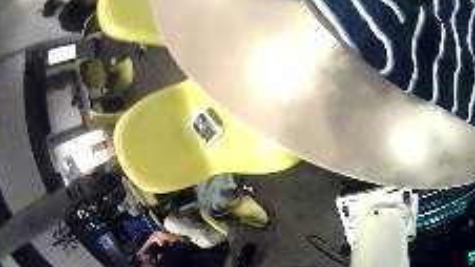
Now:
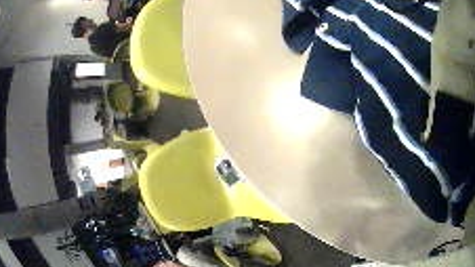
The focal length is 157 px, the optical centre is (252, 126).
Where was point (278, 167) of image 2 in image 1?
[236, 69]
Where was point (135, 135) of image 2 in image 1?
[112, 110]
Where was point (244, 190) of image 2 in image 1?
[222, 144]
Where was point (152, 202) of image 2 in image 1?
[129, 164]
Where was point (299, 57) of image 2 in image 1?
out of view
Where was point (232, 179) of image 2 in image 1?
[209, 134]
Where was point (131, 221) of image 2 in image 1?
[119, 202]
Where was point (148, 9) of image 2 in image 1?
out of view
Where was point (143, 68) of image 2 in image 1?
[110, 20]
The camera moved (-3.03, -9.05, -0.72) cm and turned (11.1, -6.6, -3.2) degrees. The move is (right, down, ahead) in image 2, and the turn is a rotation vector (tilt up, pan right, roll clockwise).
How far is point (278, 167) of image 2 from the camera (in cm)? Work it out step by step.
Same point in image 1: (236, 69)
Lens distortion: small
With the camera's turn undone = (236, 69) rotated by (-11.1, 6.6, 3.2) degrees = (257, 101)
Disparity in y = 101 - 167 = -66 px
Pixels from centre = 101 - 126 = -25 px
Depth = (focal length * move down - pixels from centre * move ahead) / disparity = (157 * (-9.05) - (-25) * (-0.72)) / (-66) = (-1420.85 - 18) / (-66) = -1438.85 / (-66) = 21.8 cm
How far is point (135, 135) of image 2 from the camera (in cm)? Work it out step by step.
Same point in image 1: (112, 110)
Lens distortion: too large to triangulate
Estimated depth ≈ 280.6 cm
